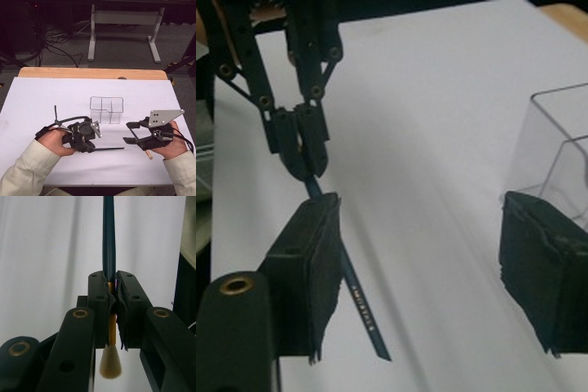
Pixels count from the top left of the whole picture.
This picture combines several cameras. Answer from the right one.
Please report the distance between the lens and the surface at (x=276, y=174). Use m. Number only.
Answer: 0.332
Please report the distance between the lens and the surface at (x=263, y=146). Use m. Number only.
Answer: 0.357
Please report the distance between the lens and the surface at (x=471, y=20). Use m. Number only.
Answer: 0.546
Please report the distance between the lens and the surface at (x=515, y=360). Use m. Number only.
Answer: 0.223
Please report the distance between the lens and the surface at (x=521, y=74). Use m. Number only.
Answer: 0.445
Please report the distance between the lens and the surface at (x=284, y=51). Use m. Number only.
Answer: 0.484
